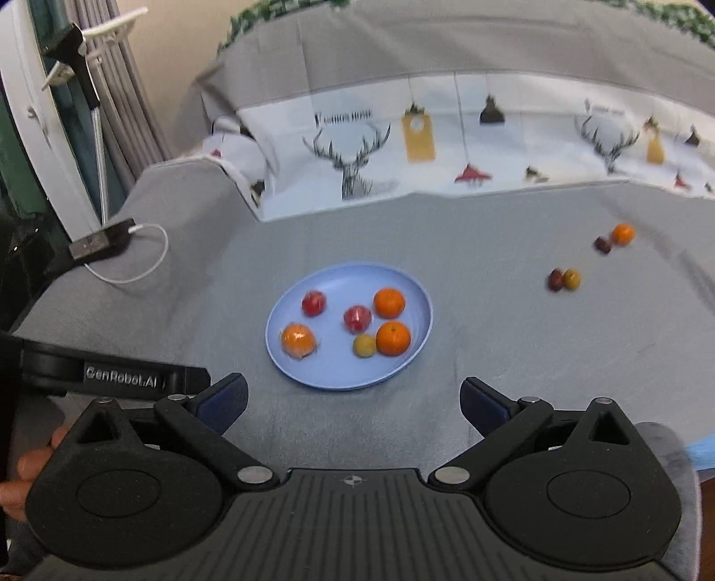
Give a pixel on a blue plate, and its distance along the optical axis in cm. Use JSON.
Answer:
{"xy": [348, 277], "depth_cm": 46.0}

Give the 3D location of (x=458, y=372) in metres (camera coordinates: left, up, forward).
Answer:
(-0.108, -0.076, 0.333)

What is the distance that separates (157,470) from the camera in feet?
0.170

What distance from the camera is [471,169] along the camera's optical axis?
63.9cm

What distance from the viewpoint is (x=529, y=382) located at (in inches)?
11.92

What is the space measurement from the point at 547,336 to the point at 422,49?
0.605m

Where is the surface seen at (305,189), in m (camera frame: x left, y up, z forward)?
(0.107, 0.237, 0.692)

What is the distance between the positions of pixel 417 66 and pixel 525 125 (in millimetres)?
262

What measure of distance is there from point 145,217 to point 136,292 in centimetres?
13.2

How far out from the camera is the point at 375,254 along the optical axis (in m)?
0.508

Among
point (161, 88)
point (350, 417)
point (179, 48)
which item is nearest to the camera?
point (350, 417)

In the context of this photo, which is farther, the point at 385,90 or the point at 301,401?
the point at 385,90

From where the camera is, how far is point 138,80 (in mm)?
757

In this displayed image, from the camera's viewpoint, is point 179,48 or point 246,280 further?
point 179,48

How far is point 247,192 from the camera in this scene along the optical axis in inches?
24.49

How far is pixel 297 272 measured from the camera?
51.1cm

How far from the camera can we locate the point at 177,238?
0.437 m

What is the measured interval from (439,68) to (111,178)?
2.967 ft
